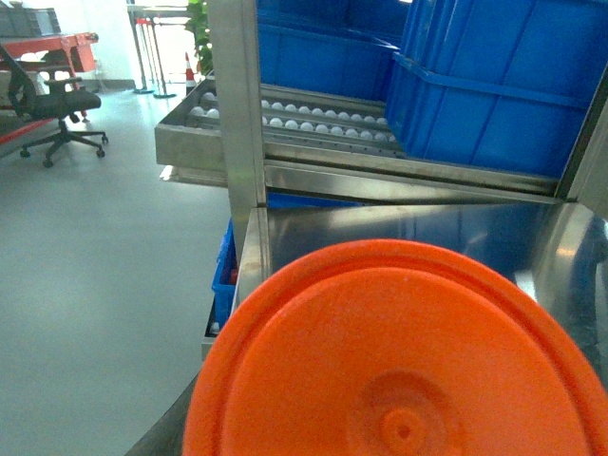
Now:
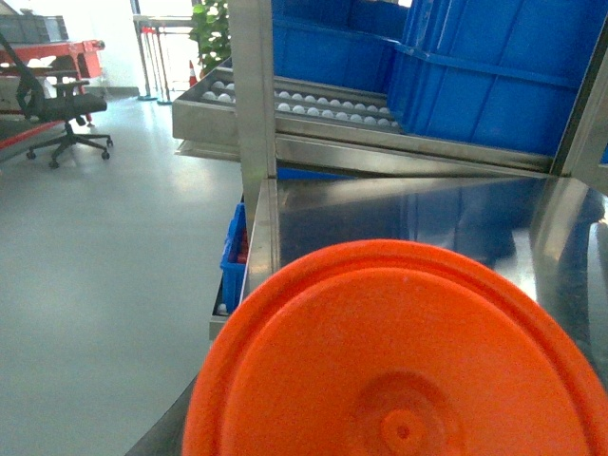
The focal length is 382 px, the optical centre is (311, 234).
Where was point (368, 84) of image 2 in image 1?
[365, 91]
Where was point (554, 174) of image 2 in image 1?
[559, 198]
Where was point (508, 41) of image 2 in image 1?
[512, 59]
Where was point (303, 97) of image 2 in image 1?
[297, 108]
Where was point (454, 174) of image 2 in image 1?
[454, 200]
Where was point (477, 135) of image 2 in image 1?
[478, 157]
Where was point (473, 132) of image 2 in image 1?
[474, 154]
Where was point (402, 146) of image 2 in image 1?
[399, 170]
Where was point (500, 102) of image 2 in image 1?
[502, 122]
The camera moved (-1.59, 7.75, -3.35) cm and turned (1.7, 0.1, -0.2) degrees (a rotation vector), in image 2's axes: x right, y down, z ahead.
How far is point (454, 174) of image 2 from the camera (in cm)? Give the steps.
Same point in image 1: (454, 200)
Lens distortion: small
Corrected for the turn = (454, 200) rotated by (-1.7, -0.1, 0.2) degrees = (453, 212)
Parallax in y = 212 − 174 = 38 px
Pixels from centre = 212 − 234 = -22 px
Depth = (focal length × move down − pixels from centre × move ahead) / parallax = (382 × 7.75 − (-22) × (-3.35)) / 38 = (2960.5 − 73.7) / 38 = 2886.8 / 38 = 76.0 cm
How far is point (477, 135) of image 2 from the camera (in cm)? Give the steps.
Same point in image 1: (478, 157)
Lens distortion: small
Corrected for the turn = (478, 157) rotated by (-1.7, -0.1, 0.2) degrees = (477, 169)
Parallax in y = 169 − 135 = 34 px
Pixels from centre = 169 − 234 = -65 px
Depth = (focal length × move down − pixels from centre × move ahead) / parallax = (382 × 7.75 − (-65) × (-3.35)) / 34 = (2960.5 − 217.75) / 34 = 2742.75 / 34 = 80.7 cm
